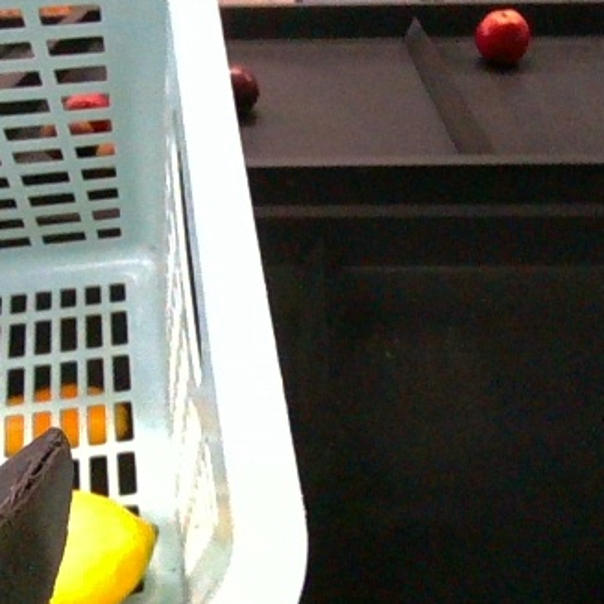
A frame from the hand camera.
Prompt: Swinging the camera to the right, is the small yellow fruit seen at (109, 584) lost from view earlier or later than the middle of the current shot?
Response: Earlier.

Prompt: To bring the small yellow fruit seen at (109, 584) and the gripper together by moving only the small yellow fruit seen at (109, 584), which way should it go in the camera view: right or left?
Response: Right.

